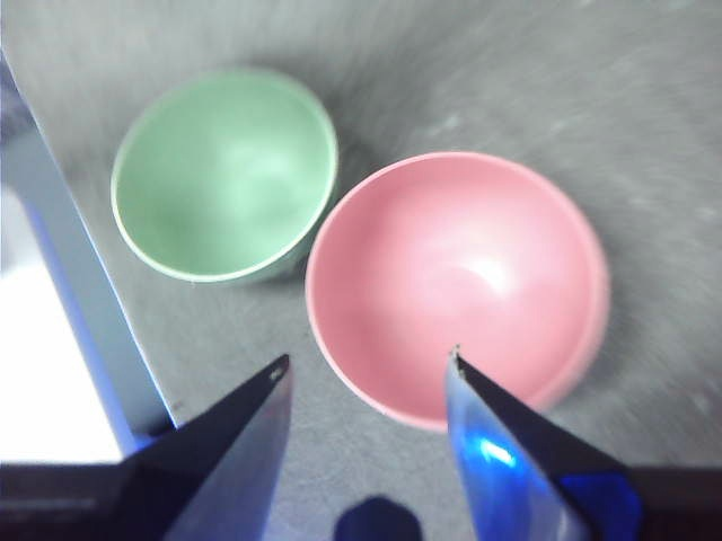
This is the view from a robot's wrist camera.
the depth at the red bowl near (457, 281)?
approx. 33.6 cm

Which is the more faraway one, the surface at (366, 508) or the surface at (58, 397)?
the surface at (58, 397)

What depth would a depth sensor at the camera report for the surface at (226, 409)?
approx. 9.2 cm

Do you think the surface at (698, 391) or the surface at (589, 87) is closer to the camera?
the surface at (698, 391)

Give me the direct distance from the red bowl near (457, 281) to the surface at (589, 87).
approx. 18.1 cm

